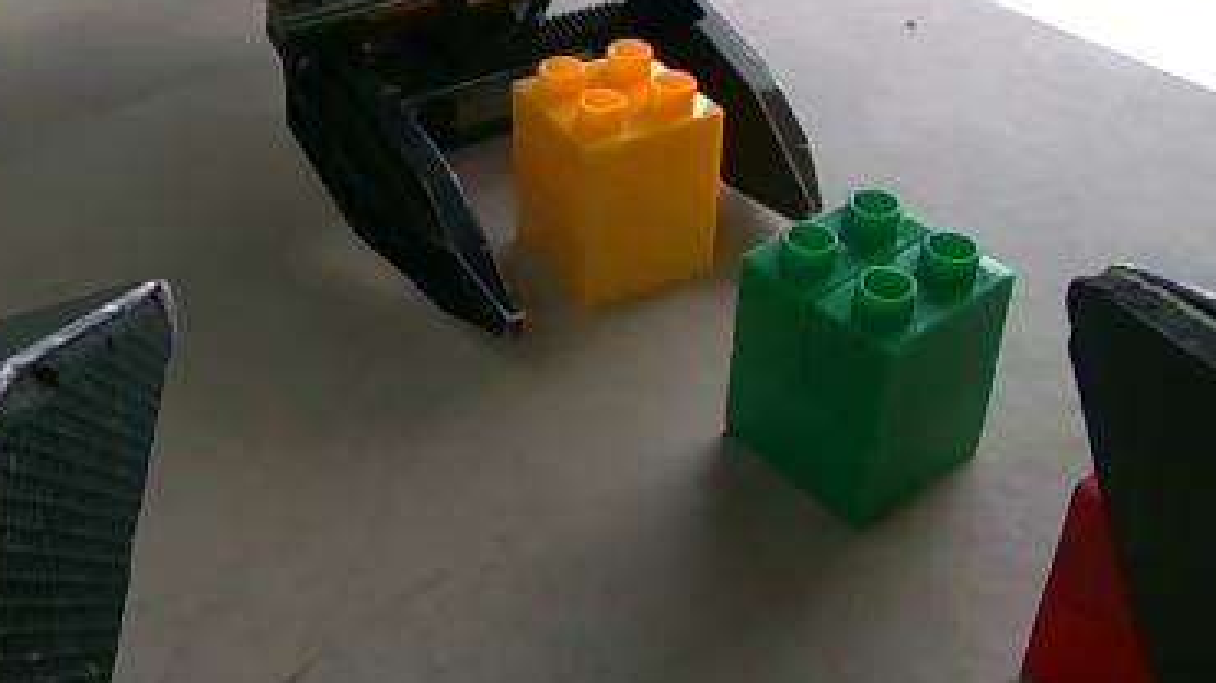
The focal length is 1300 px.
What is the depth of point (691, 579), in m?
0.206
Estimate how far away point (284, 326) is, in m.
0.258
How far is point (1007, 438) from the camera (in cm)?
22.9
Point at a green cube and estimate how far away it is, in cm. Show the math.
Pixel: (872, 313)
Opposite edges: (830, 508), (894, 199)
Apparent size = √((894 - 830)² + (508 - 199)²) = 316 px
Real size ≈ 5.3 cm
Depth = focal length · real size / apparent size = 1300 · 5.3 / 316 = 21.8 cm
